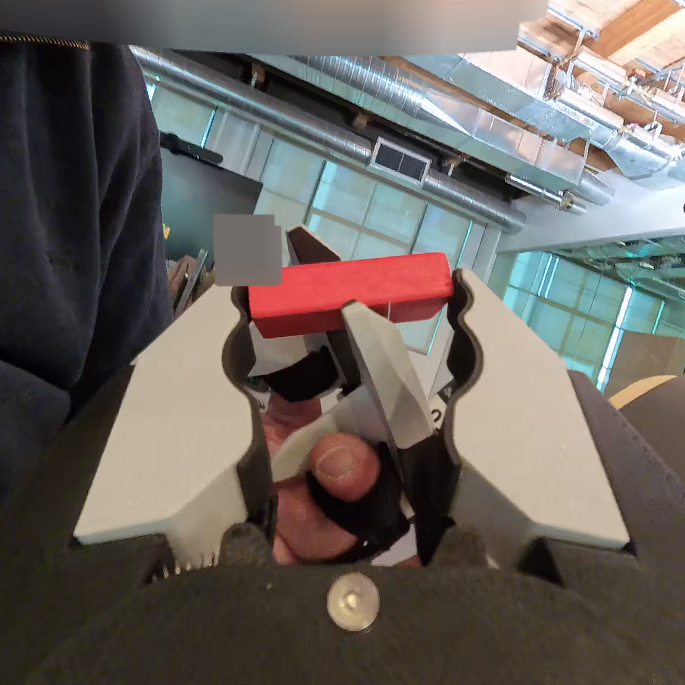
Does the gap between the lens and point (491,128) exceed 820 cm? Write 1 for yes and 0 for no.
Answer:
0
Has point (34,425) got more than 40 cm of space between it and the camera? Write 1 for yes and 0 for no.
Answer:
0
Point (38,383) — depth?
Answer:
28.4 cm
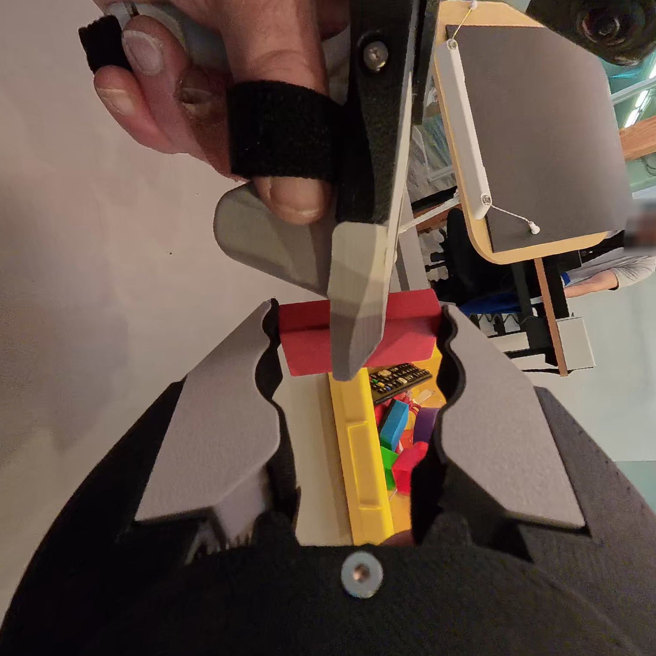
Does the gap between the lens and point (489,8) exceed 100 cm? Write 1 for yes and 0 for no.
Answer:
0
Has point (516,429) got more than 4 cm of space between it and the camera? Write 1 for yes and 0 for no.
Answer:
1
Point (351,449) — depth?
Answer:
31.9 cm
